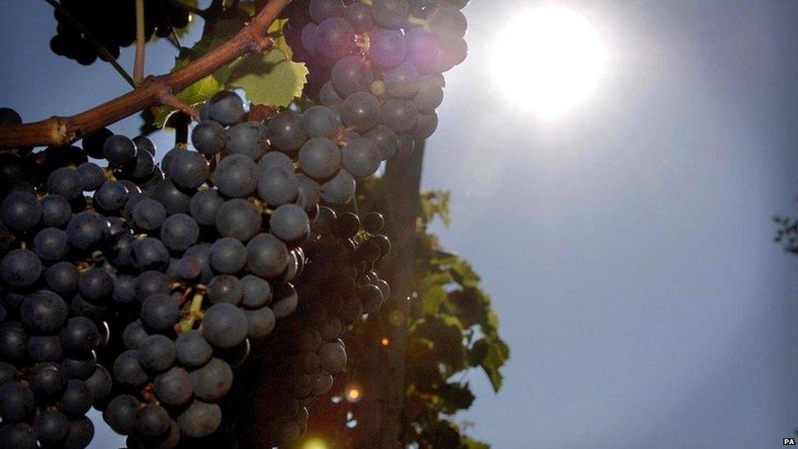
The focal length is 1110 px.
Work out how far the bunch of grapes at pixel (315, 326) is from the camera's viewpoint. Answer in a sentence.
The camera sees the bunch of grapes at pixel (315, 326) at a depth of 45.0 centimetres.
distance from camera to pixel (292, 83)? Answer in a sentence.
The z-distance from the camera to pixel (292, 83) is 45.0 centimetres.
How much distance separates the camera from pixel (338, 307)? Answer in a sentence.
By my estimate, pixel (338, 307) is 45.7 centimetres from the camera.
Camera distance of pixel (186, 271)? Answer in a sentence.
Looking through the camera, pixel (186, 271) is about 36.6 centimetres away.
Give the depth of pixel (452, 39) relative to the camera. Answer in a sentence.
Along the camera's viewing axis, pixel (452, 39) is 41.2 centimetres out.
